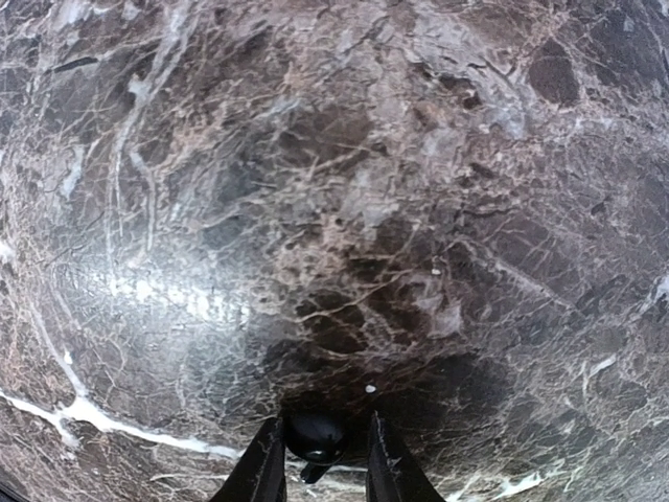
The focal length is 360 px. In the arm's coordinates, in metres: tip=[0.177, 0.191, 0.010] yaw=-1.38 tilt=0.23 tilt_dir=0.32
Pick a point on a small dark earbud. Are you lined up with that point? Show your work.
Small dark earbud: pixel (317, 438)
Where the gripper would land: (325, 433)
Gap right in the image: about -0.001 m
Gap up in the image: about 0.005 m
Image right, in the arm's axes = (cos(yaw), sin(yaw)) = (cos(-1.38), sin(-1.38)) = (0.190, -0.982)
Image up, in the arm's axes = (-sin(yaw), cos(yaw)) = (0.982, 0.190)
Move = gap right * image right + gap up * image up = -0.001 * (0.190, -0.982) + 0.005 * (0.982, 0.190) = (0.005, 0.002) m
Target = tip + move = (0.177, 0.191) + (0.005, 0.002) = (0.182, 0.193) m
Length of the move = sqrt(0.005^2 + 0.002^2) = 0.005 m
Lined up (within 0.02 m)? 0.005 < 0.02, so yes
